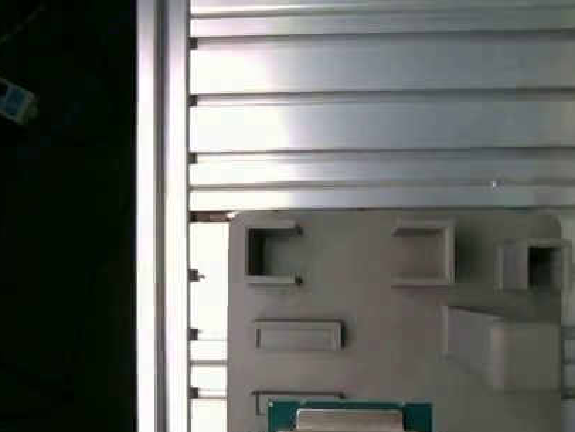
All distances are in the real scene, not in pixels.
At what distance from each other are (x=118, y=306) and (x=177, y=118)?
910 millimetres

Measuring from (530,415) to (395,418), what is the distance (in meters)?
0.245

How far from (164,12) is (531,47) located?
0.824ft

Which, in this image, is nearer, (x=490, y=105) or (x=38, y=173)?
(x=490, y=105)

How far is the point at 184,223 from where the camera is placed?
385 mm

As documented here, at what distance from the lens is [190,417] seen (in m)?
0.371

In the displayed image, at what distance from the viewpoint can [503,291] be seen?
0.355 meters

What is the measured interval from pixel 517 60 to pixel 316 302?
0.209 metres

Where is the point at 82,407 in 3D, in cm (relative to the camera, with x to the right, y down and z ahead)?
(-44.5, 41.5, 119.7)

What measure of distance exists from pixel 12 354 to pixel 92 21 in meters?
0.752

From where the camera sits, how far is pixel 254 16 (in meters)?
0.398

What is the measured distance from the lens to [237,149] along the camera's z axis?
38.8cm

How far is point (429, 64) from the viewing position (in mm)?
383

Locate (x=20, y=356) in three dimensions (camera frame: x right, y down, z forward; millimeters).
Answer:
(-583, 306, 1217)

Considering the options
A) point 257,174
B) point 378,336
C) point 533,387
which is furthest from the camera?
point 257,174

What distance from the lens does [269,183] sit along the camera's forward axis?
0.384 metres

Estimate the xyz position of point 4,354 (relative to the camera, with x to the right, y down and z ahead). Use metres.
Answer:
(-0.618, 0.304, 1.219)

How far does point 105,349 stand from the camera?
1.206 m

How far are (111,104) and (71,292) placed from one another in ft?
1.377

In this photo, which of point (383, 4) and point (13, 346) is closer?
point (383, 4)

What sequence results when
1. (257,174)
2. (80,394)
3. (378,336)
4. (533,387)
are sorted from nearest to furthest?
(533,387)
(378,336)
(257,174)
(80,394)

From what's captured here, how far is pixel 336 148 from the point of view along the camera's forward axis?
38.2 centimetres

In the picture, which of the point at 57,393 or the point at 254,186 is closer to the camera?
the point at 254,186
